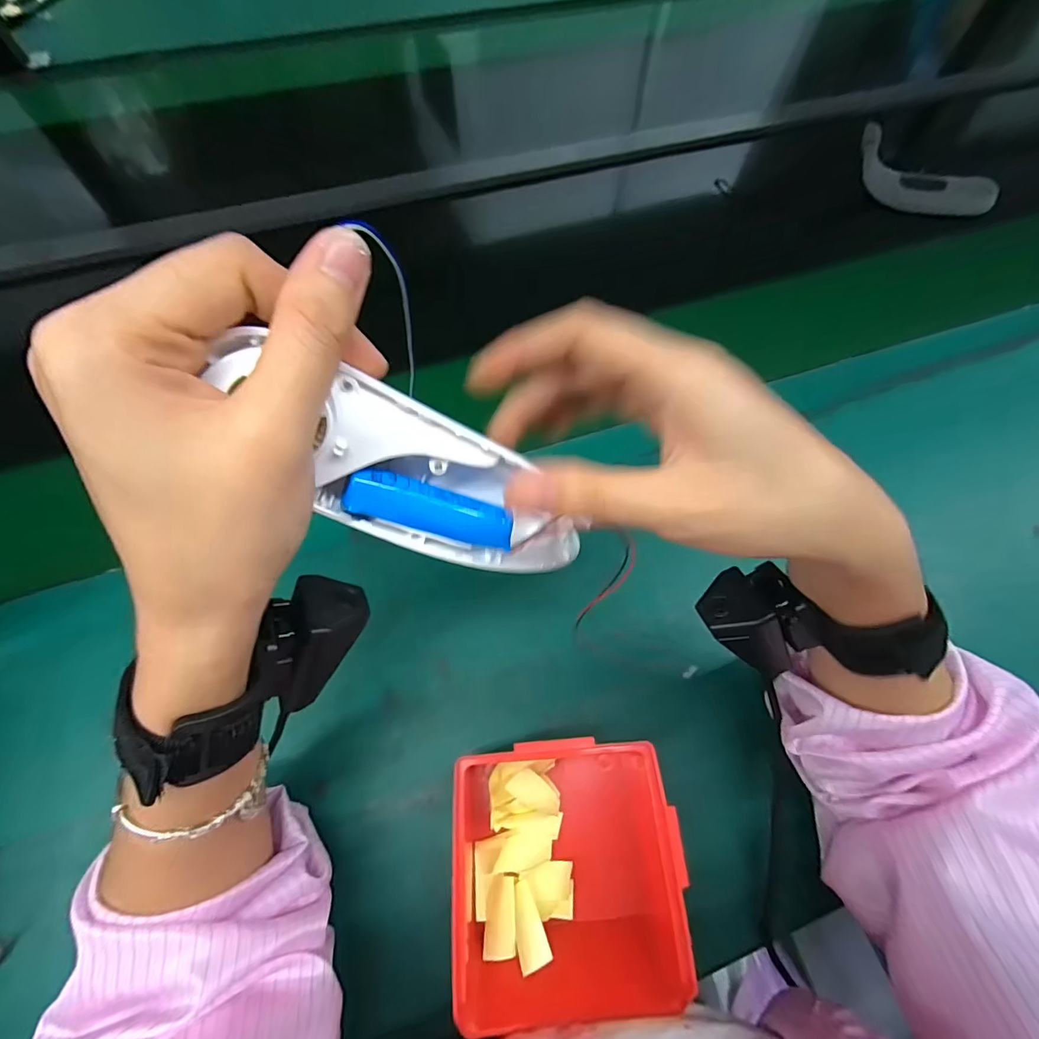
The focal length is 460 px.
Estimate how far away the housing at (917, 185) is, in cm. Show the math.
Edge pixels: (861, 139), (995, 205)
Real size ≈ 18.6 cm
Size in pixels = √((995 - 861)² + (205 - 139)²) = 149 px
Distance from the camera = focal length × real size / size in pixels = 460 × 18.6 / 149 = 57.4 cm
